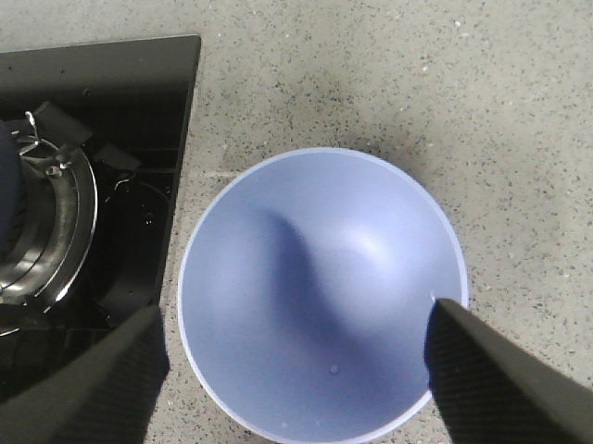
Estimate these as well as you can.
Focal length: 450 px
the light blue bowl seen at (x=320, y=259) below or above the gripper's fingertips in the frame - Above
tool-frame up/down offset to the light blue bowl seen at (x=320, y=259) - 0.065 metres down
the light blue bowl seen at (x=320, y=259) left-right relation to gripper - Right
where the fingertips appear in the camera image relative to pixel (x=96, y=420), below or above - Above
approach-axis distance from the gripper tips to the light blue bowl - 0.174 metres
